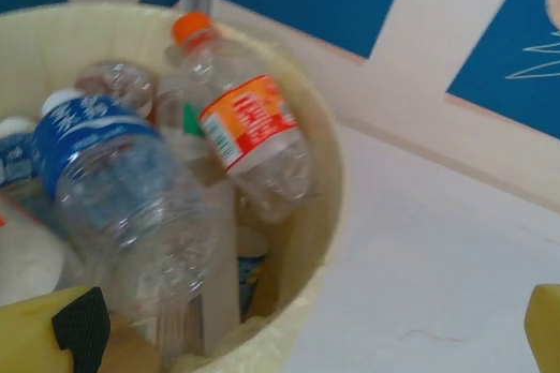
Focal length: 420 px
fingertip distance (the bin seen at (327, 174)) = 0.173 metres
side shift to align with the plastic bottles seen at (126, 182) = left 0.095 metres
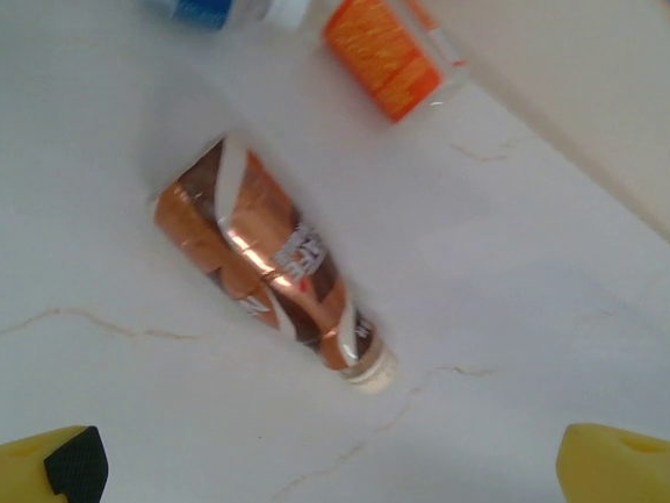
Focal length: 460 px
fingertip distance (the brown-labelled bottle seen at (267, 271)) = 0.131 metres
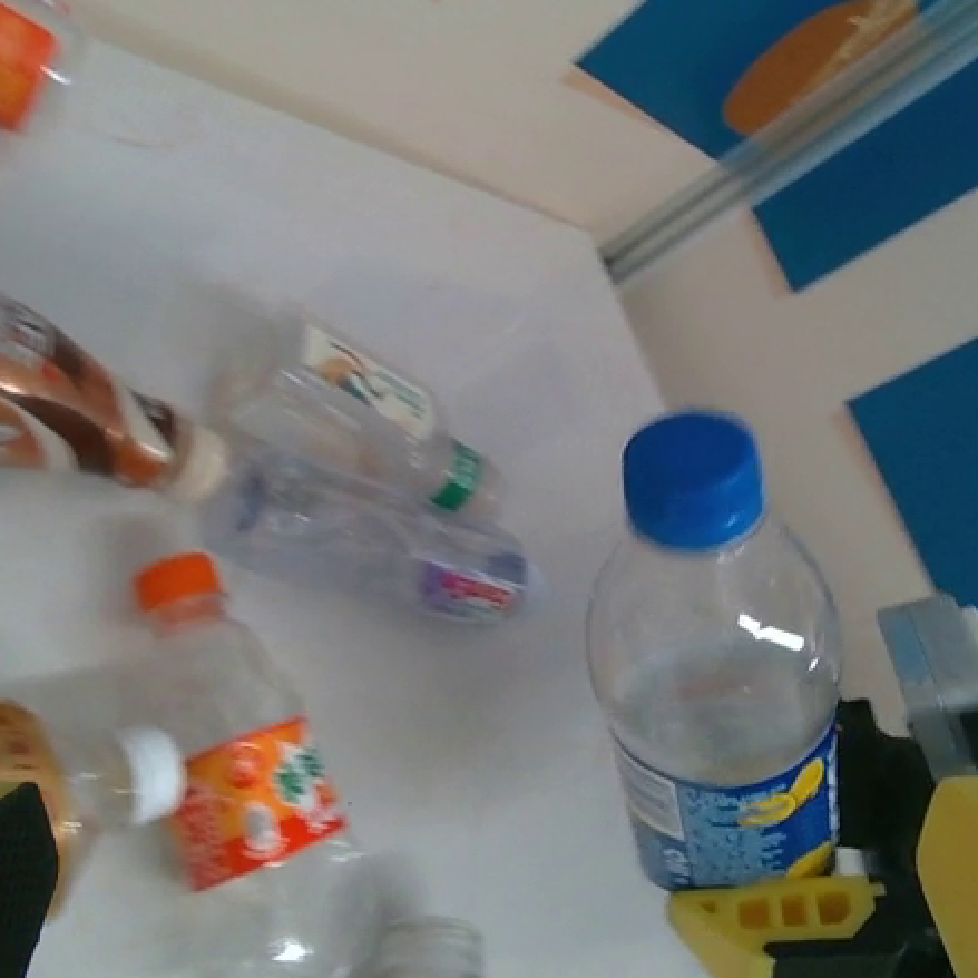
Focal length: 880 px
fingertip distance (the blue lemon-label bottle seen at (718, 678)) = 0.142 metres
